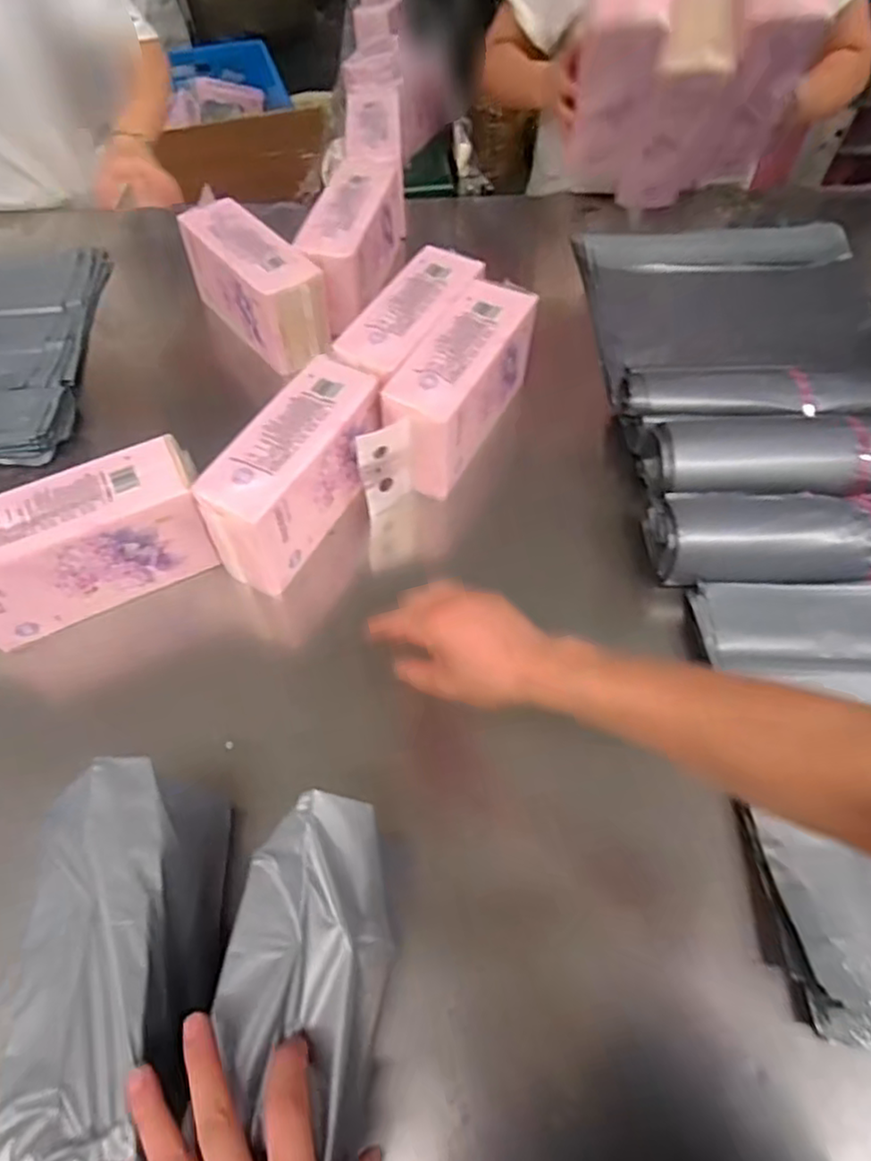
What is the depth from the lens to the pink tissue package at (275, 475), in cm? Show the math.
Edge pixels: (371, 376), (224, 568)
Actual size across the line of sight ≈ 26.5 cm
Size in pixels = √((371 - 224)² + (568 - 376)²) = 242 px
Focal length ≈ 660 px
Distance from the camera = focal length · actual size / size in pixels = 660 · 26.5 / 242 = 72.3 cm
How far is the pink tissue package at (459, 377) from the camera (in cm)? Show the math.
Edge pixels: (536, 296), (411, 480)
Actual size across the line of sight ≈ 26.9 cm
Size in pixels = √((536 - 411)² + (480 - 296)²) = 222 px
Distance from the camera = focal length · actual size / size in pixels = 660 · 26.9 / 222 = 80.0 cm
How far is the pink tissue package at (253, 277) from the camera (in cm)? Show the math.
Edge pixels: (184, 211), (326, 352)
Actual size across the line of sight ≈ 28.2 cm
Size in pixels = √((326 - 184)² + (352 - 211)²) = 200 px
Distance from the camera = focal length · actual size / size in pixels = 660 · 28.2 / 200 = 93.1 cm
